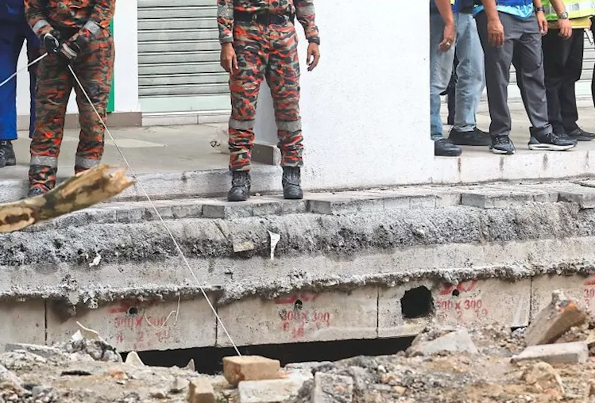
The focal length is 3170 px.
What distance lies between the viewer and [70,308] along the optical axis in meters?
16.9

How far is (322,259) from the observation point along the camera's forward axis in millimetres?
18117

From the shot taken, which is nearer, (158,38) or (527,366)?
(527,366)

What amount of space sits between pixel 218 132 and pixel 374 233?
6.32 meters

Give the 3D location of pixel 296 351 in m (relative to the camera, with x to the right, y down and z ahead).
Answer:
(0.00, 0.91, 19.13)

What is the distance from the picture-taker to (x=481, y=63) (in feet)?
71.8

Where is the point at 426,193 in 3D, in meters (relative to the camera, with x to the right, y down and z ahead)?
(0.80, -0.05, 19.51)

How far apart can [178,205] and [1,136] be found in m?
2.61

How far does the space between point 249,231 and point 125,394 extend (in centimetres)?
543

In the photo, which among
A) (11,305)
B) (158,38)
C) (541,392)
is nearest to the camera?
(541,392)

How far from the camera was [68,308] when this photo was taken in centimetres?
1692

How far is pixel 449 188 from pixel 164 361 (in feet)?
10.4

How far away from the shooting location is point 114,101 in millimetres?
25812

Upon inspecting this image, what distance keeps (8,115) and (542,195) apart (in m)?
3.57

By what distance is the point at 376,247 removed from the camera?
18.3m

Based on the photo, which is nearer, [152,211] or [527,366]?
[527,366]

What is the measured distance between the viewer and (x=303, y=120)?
2006 cm

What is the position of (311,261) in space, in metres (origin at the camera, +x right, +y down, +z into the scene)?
(0.08, 0.34, 18.07)

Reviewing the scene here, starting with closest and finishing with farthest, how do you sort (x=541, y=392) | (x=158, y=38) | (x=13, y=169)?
1. (x=541, y=392)
2. (x=13, y=169)
3. (x=158, y=38)

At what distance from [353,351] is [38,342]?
285 centimetres

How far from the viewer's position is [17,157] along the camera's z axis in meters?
21.5

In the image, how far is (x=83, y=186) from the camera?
32.1ft
